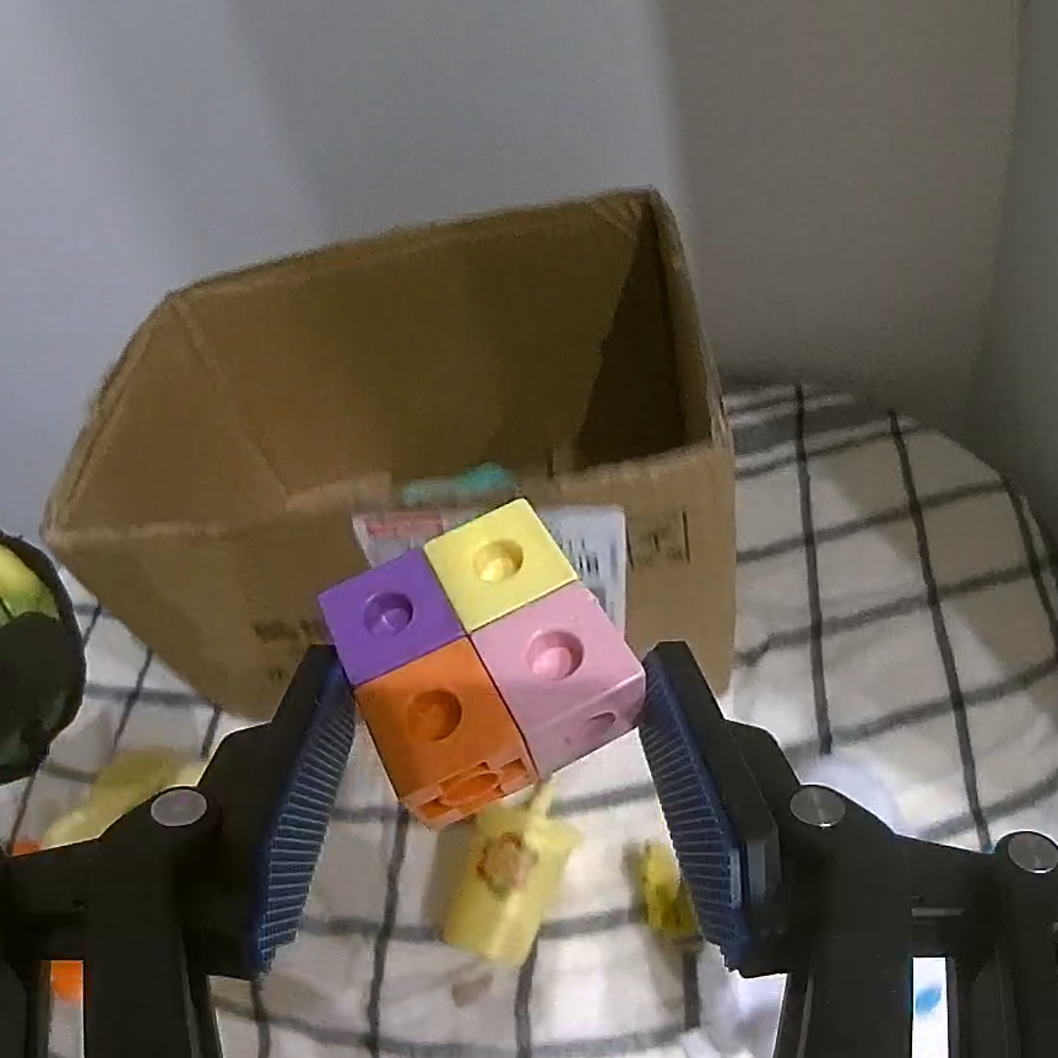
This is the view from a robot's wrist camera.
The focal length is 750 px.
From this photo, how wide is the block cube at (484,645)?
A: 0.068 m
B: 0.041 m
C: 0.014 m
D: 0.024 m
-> B
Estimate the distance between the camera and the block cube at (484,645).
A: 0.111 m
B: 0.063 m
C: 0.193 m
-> A
